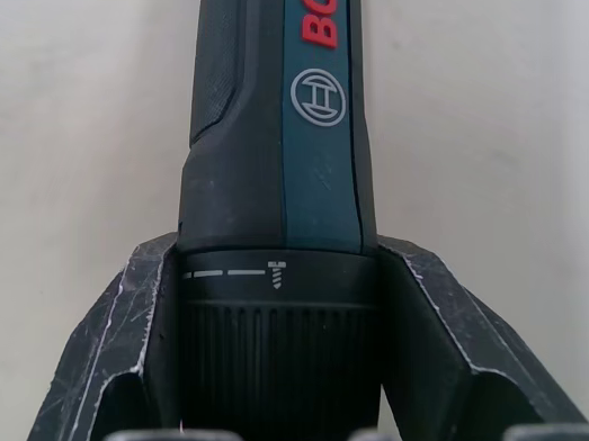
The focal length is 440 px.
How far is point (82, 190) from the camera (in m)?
0.111
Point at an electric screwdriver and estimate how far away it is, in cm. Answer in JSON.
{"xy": [277, 244], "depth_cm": 7.4}
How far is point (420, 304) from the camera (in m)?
0.070
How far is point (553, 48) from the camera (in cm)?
11.2
